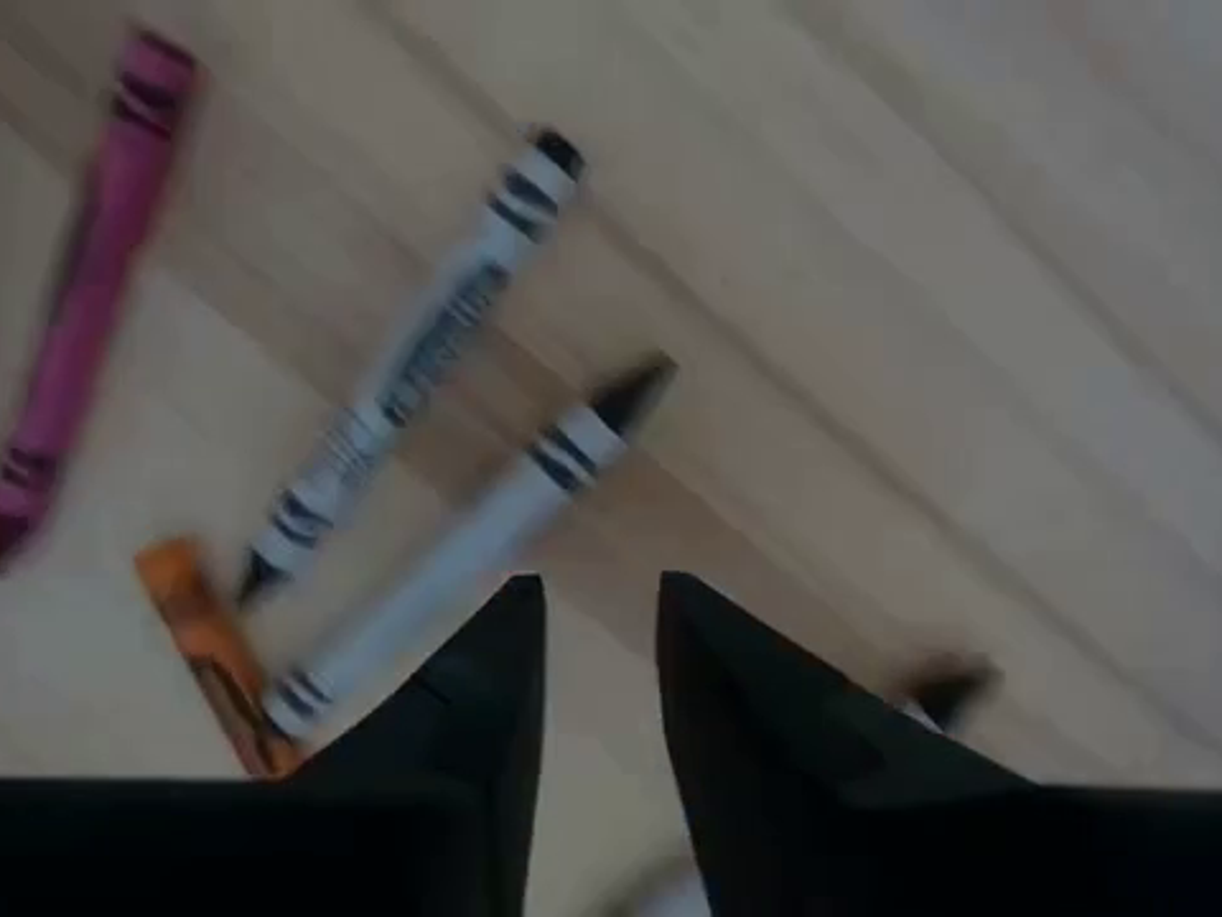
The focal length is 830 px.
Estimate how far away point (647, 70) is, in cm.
12.3
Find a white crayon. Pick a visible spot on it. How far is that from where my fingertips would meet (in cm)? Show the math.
Where the fingertips would meet: at (601, 604), depth ≈ 10.9 cm
White crayon: at (535, 189), depth ≈ 12.4 cm
Ahead = object depth − fingertip depth = 12.4 − 10.9 = 1.5 cm
Right of the fingertips ≈ -0.8 cm
Down from the fingertips ≈ -5.9 cm
Distance = √(ahead² + right² + down²) = √(1.5² + (-0.8)² + (-5.9)²) = 6.1 cm
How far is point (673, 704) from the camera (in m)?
0.096
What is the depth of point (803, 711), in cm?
6.9
